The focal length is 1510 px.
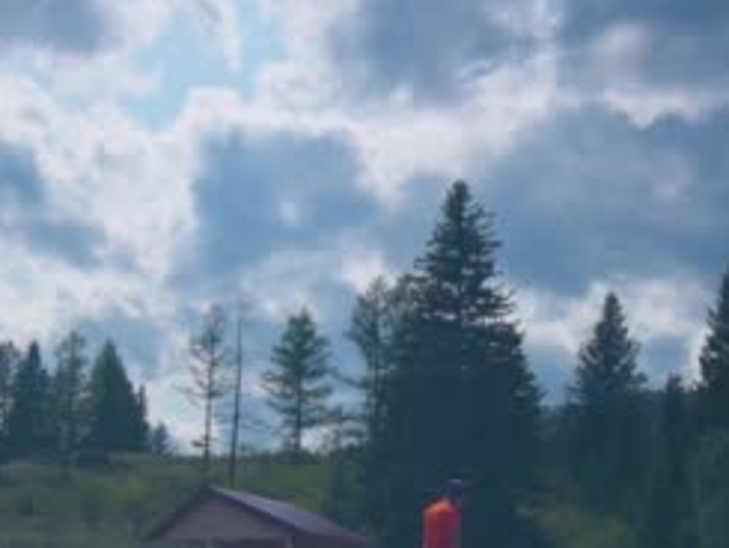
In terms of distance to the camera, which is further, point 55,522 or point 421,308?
point 55,522

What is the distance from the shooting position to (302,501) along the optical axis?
58.9 metres

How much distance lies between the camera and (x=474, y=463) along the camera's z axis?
154 ft

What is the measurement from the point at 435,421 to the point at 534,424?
11.0 feet

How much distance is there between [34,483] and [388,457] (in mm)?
34888

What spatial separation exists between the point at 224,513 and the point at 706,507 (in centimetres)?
2695

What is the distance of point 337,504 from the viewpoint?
171ft

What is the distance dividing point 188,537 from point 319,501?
86.3 ft

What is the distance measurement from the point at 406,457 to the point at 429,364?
326 centimetres

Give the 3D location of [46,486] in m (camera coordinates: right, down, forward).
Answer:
(-15.77, 10.56, 74.97)

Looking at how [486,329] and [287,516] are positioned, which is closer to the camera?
[287,516]

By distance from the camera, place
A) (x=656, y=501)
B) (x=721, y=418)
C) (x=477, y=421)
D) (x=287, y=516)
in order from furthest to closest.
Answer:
(x=721, y=418)
(x=656, y=501)
(x=477, y=421)
(x=287, y=516)

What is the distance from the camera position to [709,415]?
73965mm

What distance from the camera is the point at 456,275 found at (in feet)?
167

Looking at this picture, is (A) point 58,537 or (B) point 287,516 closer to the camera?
(B) point 287,516

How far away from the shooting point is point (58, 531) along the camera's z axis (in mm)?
58501

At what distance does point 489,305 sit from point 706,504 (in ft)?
35.5

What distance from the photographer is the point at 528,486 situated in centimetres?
4778

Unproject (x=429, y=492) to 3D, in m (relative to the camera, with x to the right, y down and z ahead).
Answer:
(2.03, 6.77, 46.44)

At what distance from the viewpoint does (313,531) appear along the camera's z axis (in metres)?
30.1

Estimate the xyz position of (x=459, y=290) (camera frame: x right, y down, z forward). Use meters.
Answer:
(3.19, 0.55, 50.46)

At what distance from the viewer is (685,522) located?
56554 millimetres

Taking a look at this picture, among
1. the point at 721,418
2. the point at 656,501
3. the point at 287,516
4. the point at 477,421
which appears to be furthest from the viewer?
the point at 721,418
